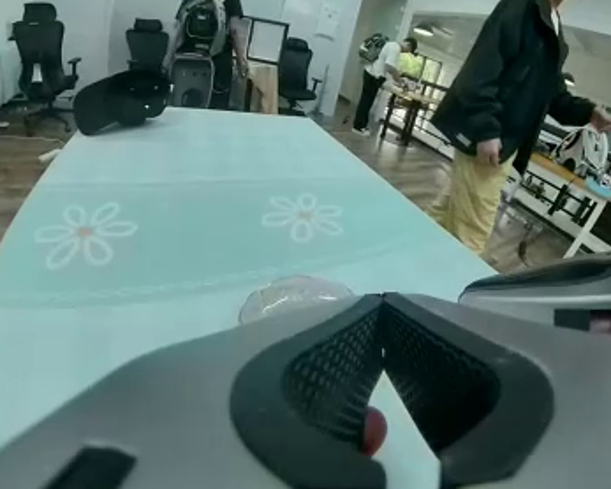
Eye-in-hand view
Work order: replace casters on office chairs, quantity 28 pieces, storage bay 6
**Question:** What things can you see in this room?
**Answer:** A table with a floral covering, office chairs, people, backpacks, a black object on the table, a clear round object and a gripper

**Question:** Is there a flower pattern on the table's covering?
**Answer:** Yes, there are white flowers on the covering.

**Question:** If I'm looking through this camera, how far away is the person at (523, 104)?
**Answer:** About 0.59 metres

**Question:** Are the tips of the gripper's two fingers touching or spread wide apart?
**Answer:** Touching at the tips

**Question:** the depth at the point at (293, 294)?
**Answer:** About 0.35 metres

**Question:** depth from camera for the surface at (462, 226)
**Answer:** About 0.96 metres

**Question:** How far from the camera would you say the surface at (335, 64) is?
**Answer:** About 3.01 metres

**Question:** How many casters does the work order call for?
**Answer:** 28 pieces

